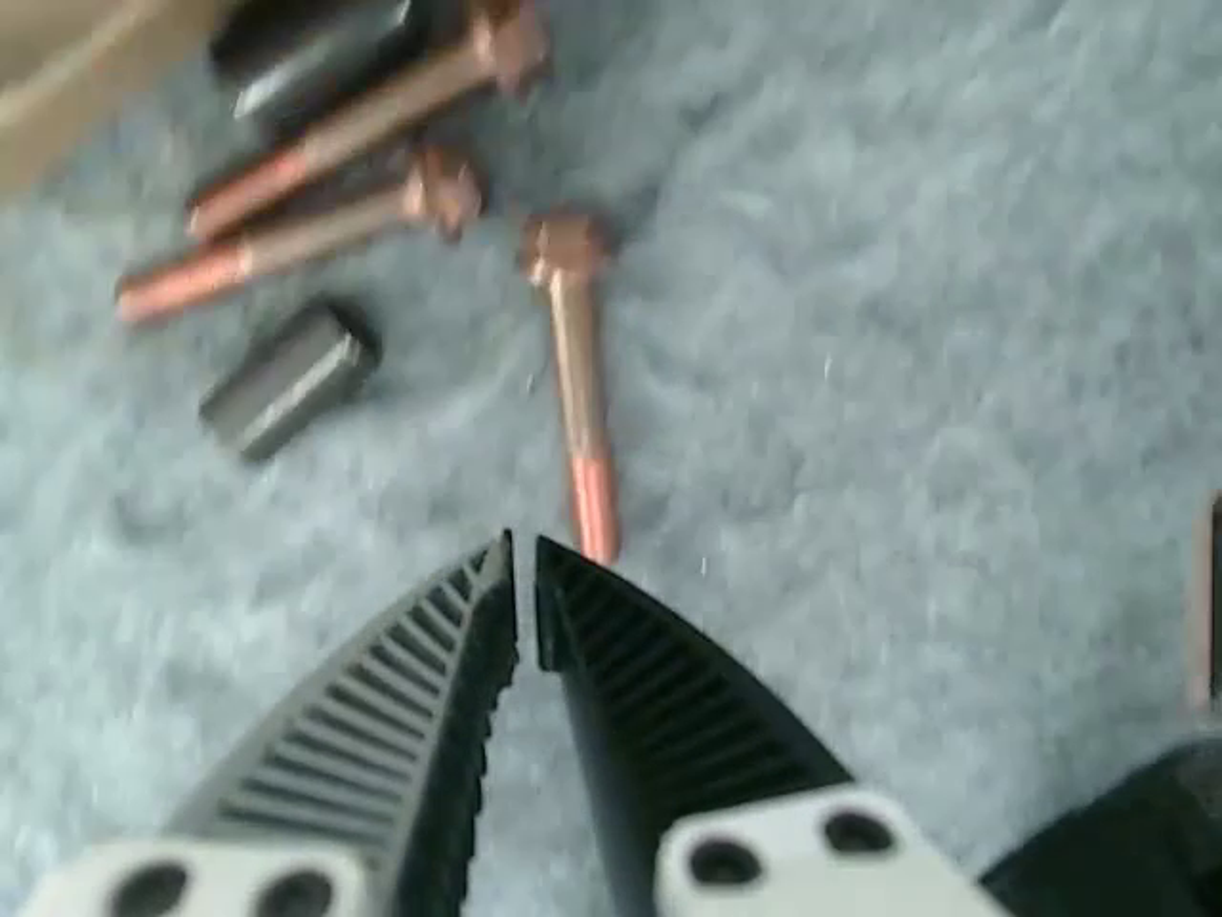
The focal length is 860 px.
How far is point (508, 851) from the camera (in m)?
0.23
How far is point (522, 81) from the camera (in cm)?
15.5
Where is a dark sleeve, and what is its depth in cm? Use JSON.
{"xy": [285, 383], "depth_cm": 17.2}
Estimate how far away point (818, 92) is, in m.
0.15
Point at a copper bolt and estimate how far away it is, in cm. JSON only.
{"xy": [571, 363], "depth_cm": 17.1}
